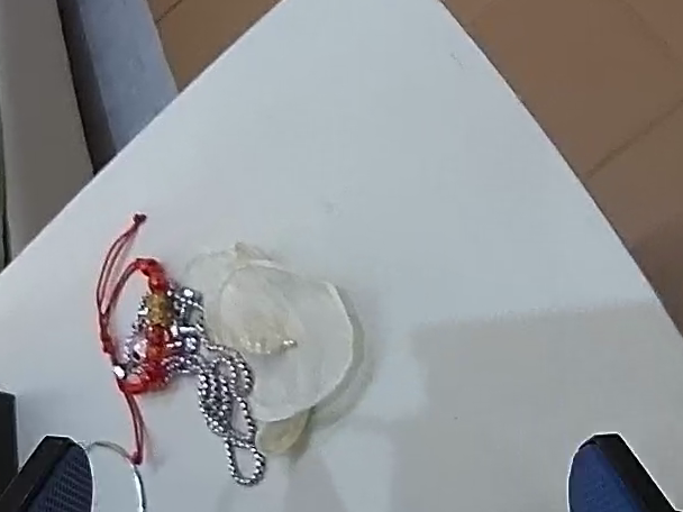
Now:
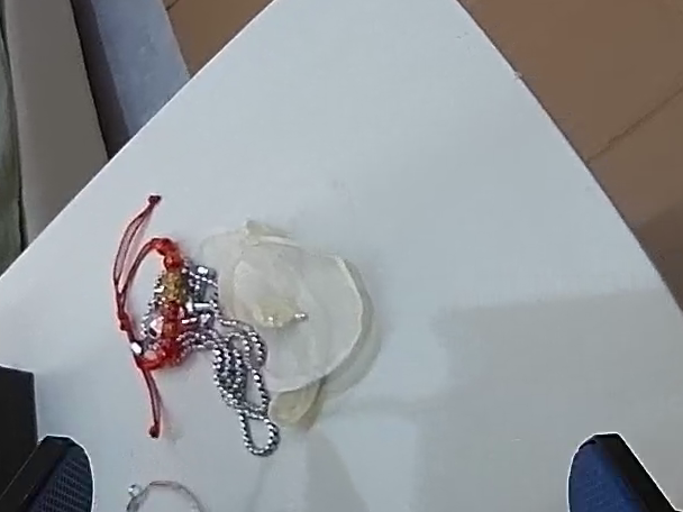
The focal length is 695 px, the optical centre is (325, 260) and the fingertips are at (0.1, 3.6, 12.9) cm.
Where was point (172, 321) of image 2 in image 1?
[156, 345]
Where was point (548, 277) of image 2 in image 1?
[543, 297]
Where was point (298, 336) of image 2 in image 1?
[286, 363]
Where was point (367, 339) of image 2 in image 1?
[359, 368]
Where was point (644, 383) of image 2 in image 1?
[632, 397]
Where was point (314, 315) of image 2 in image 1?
[304, 342]
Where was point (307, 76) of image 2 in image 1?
[298, 94]
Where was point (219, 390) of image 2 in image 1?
[204, 416]
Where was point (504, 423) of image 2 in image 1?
[495, 444]
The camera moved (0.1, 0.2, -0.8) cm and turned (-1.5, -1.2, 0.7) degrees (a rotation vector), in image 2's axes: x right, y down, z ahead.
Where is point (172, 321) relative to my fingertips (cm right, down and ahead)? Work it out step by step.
Match in image 1: (156, 345)
Lens distortion: small
With the camera's turn undone = (156, 345) rotated by (1.5, 1.2, -0.7) degrees = (173, 328)
Disparity in y = 328 - 321 = 7 px, too small to triangulate
Depth by eye ~ 25.3 cm
Right of the camera ~ -5.7 cm
Down from the camera ~ 2.3 cm
Offset = (right, down, depth) - fingertips = (-5.7, 2.3, 25.3) - (0.1, 3.6, 12.9) = (-5.8, -1.3, 12.4) cm
Between the fingers? no
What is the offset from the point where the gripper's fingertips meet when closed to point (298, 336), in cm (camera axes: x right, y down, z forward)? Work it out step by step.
Match in image 1: (286, 363)
Lens distortion: small
With the camera's turn undone = (286, 363) rotated by (1.5, 1.2, -0.7) degrees = (302, 345)
Disparity in y = 345 - 336 = 9 px, too small to triangulate
Depth by eye ~ 22.3 cm
Right of the camera = (x - centre x) * depth / focal length = (298 - 325) * 22.3 / 695 = -0.9 cm
Down from the camera = (y - centre y) * depth / focal length = (336 - 260) * 22.3 / 695 = 2.4 cm
Offset = (right, down, depth) - fingertips = (-0.9, 2.4, 22.3) - (0.1, 3.6, 12.9) = (-1.0, -1.2, 9.4) cm
Between the fingers? no
